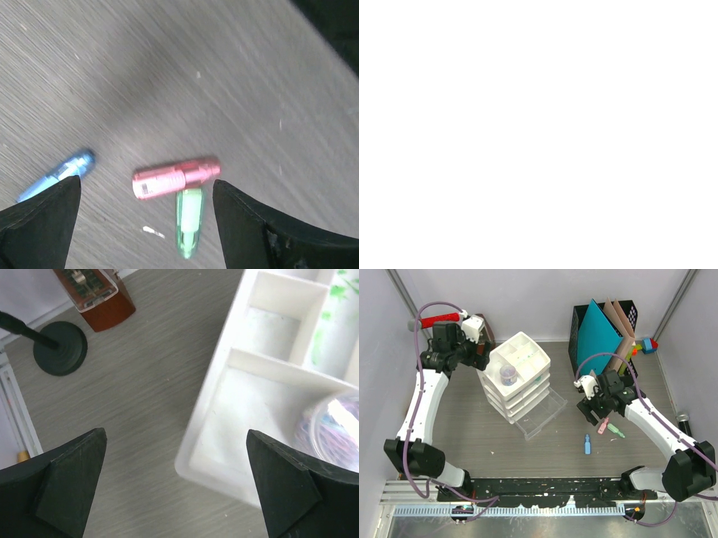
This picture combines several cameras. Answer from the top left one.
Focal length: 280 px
[INFO] the green marker @ (188, 219) physical width (centimetres): 2.5
[INFO] measured depth of the green marker @ (188, 219) (centimetres): 27.4
